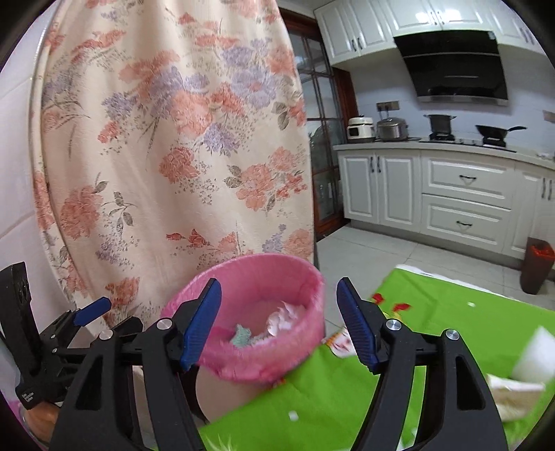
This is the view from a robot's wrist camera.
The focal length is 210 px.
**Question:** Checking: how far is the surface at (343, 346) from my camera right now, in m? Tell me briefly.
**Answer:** The depth is 0.255 m.

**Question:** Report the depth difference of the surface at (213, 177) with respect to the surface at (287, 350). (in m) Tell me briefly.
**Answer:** Around 0.197 m, I think.

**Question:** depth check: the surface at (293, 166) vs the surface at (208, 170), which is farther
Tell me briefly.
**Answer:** The surface at (293, 166) is the more distant one.

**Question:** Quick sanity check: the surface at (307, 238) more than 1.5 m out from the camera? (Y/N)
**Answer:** N

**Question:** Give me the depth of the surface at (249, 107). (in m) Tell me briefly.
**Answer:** 0.449 m or so.

